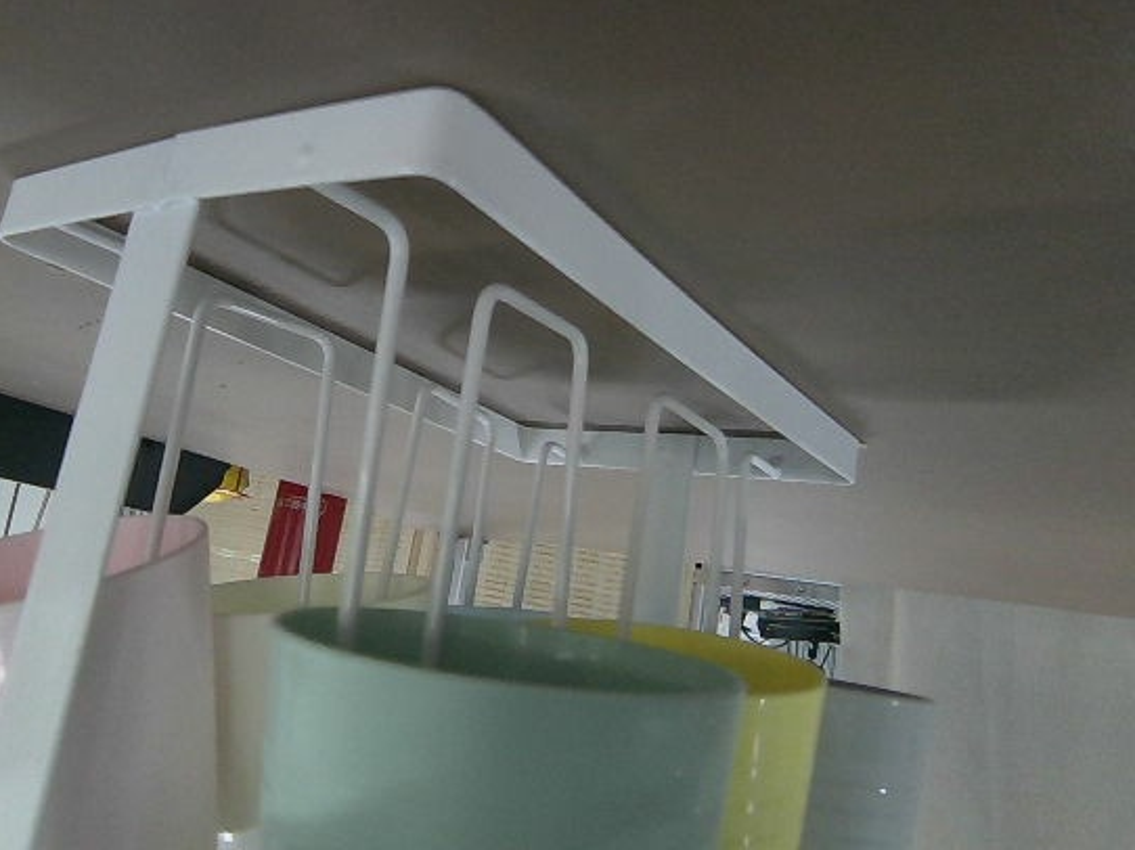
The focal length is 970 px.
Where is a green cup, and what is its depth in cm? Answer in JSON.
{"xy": [545, 740], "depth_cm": 12.4}
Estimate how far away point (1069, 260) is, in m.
0.17
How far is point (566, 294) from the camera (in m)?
0.23
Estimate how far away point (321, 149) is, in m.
0.16
